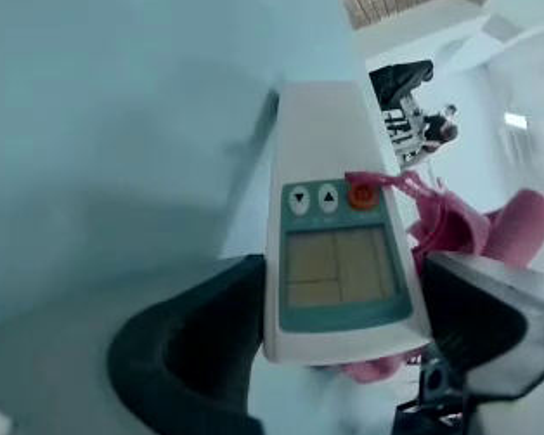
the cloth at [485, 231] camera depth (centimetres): 8.8
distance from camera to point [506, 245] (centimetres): 8.0
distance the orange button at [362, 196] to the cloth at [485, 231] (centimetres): 5.5
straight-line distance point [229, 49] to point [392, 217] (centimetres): 13.4
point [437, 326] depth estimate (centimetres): 9.7
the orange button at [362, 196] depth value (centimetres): 11.3
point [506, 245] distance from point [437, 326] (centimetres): 4.4
